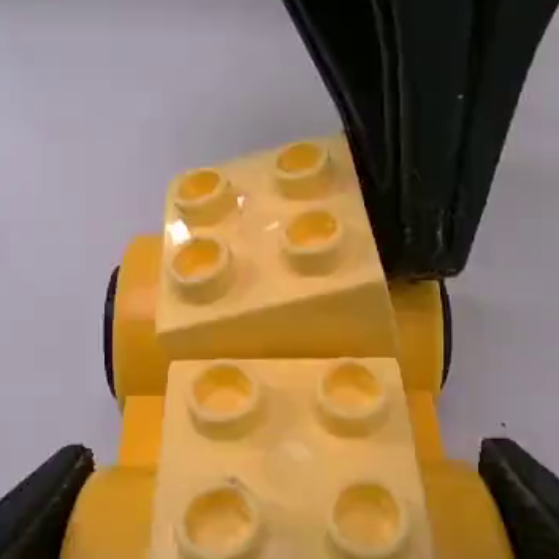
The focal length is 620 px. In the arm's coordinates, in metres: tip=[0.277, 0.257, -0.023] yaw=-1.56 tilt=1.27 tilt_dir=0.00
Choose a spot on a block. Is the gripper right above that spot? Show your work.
Block: at (290, 517)
Going straight down, the gripper lands at: (294, 478)
Error right in the picture ≈ -0.001 m
Error up in the picture ≈ -0.015 m
Picture right, in the arm's axes = (cos(yaw), sin(yaw)) = (cos(-1.56), sin(-1.56)) = (0.011, -1.000)
Picture up, in the arm's axes = (-sin(yaw), cos(yaw)) = (1.000, 0.011)
Move = error right · picture right + error up · picture up = -0.001 · (0.011, -1.000) + (-0.015) · (1.000, 0.011) = (-0.015, 0.001) m
New position = tip + move = (0.277, 0.257) + (-0.015, 0.001) = (0.262, 0.258) m
Length of the move = √((-0.015)² + 0.001²) = 0.015 m
Lined up (within 0.02 m)? 0.015 < 0.02, so yes
